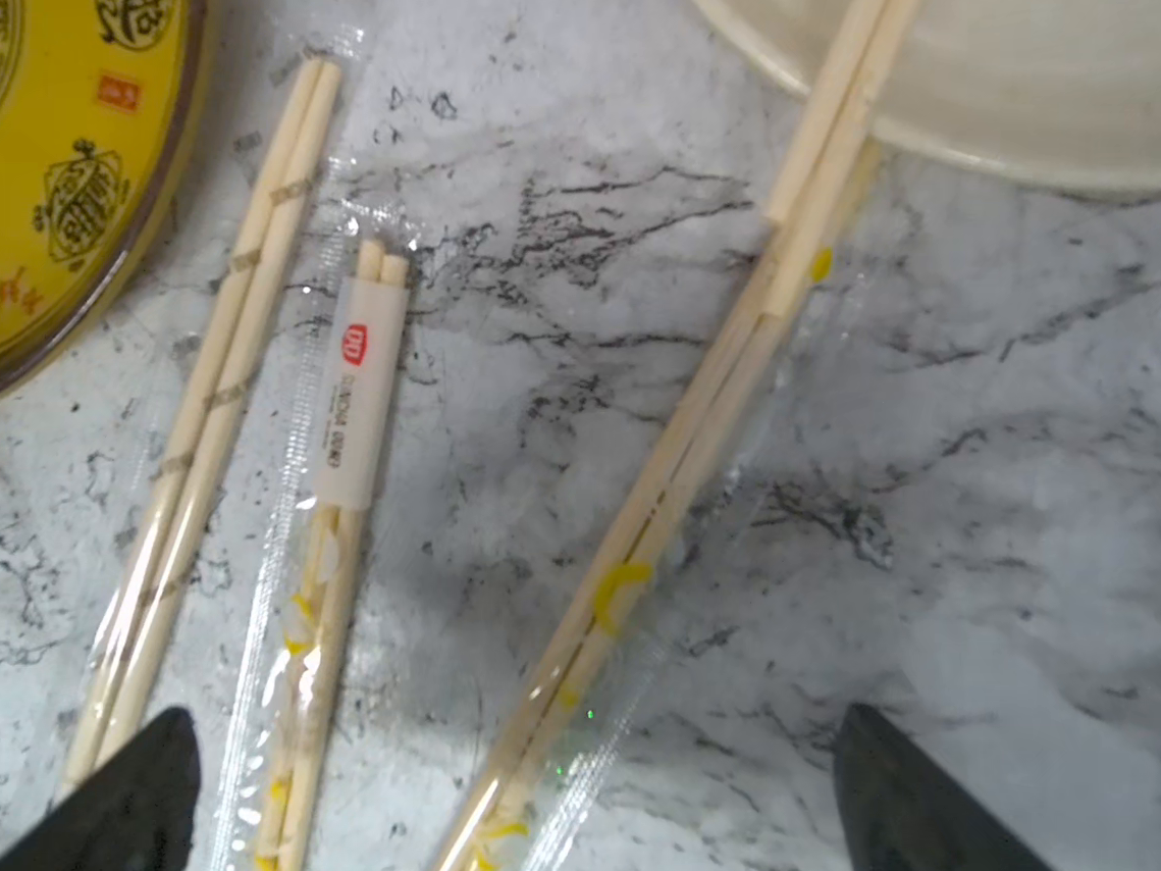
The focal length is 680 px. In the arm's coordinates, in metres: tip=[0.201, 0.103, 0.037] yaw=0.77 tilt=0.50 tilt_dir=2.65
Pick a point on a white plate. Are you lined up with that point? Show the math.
White plate: at (1153, 38)
Going straight down, the gripper lands at: (548, 674)
Error right in the picture: about 0.093 m
Error up in the picture: about 0.098 m
Picture right, in the arm's axes = (cos(yaw), sin(yaw)) = (cos(0.77), sin(0.77)) = (0.718, 0.696)
Picture up, in the arm's axes = (-sin(yaw), cos(yaw)) = (-0.696, 0.718)
Move = error right * picture right + error up * picture up = 0.093 * (0.718, 0.696) + 0.098 * (-0.696, 0.718) = (-0.001, 0.135) m
New position = tip + move = (0.201, 0.103) + (-0.001, 0.135) = (0.200, 0.238) m
Length of the move = sqrt((-0.001)^2 + 0.135^2) = 0.135 m
Lined up (within 0.02 m)? 0.135 >= 0.02, so no
